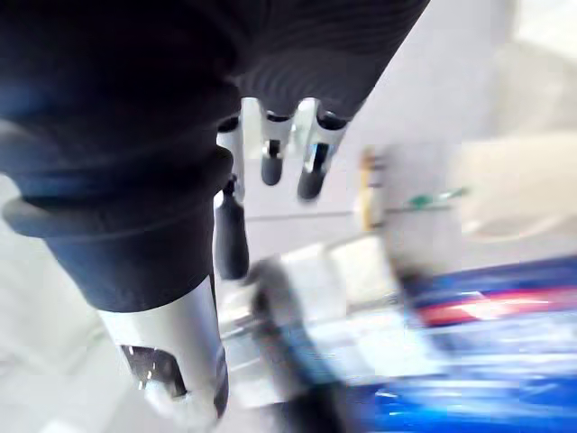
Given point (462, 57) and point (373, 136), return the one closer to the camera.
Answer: Point (462, 57)
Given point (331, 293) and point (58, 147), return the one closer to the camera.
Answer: Point (58, 147)
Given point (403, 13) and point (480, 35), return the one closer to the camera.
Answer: Point (403, 13)
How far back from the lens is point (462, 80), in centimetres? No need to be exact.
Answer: 50 centimeters
